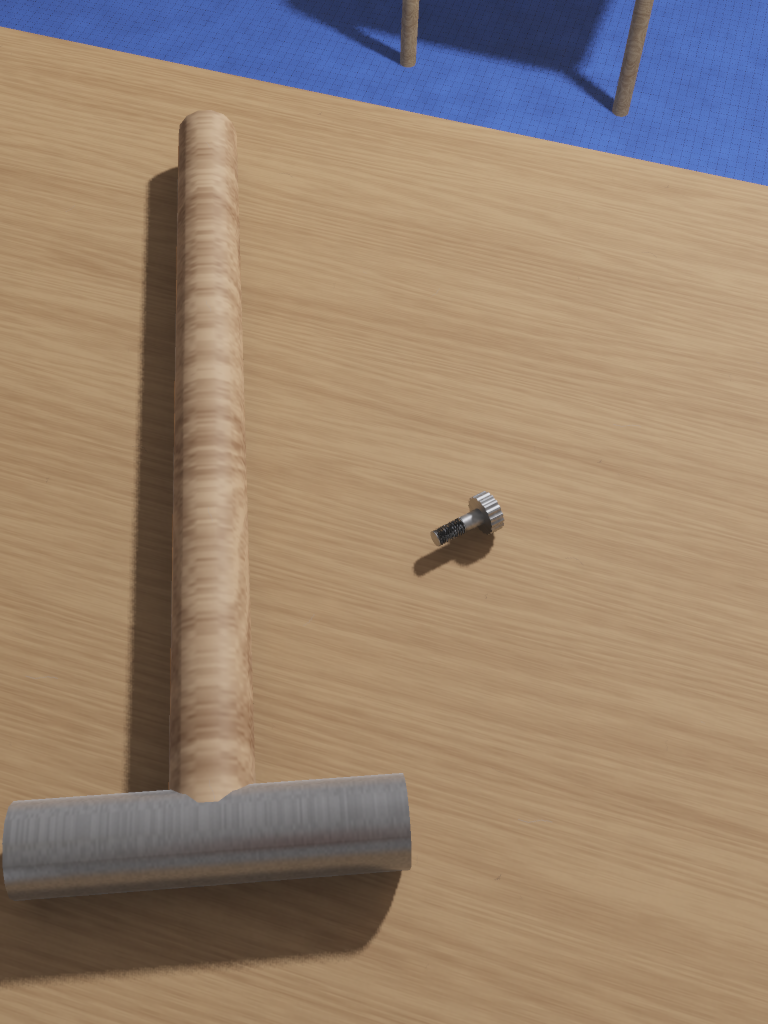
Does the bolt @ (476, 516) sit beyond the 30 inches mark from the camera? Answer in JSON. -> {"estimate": false}
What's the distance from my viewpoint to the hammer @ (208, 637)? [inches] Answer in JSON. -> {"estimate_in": 14.3}
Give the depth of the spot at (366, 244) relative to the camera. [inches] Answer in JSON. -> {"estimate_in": 19.8}
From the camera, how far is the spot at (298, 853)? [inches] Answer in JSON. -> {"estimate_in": 13.0}
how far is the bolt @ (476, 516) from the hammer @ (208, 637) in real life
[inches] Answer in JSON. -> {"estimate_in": 4.1}
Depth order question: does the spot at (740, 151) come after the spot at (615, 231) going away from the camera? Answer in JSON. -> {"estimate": true}
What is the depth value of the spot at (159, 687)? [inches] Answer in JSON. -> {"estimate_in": 15.1}
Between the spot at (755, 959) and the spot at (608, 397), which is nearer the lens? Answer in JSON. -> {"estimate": "spot at (755, 959)"}
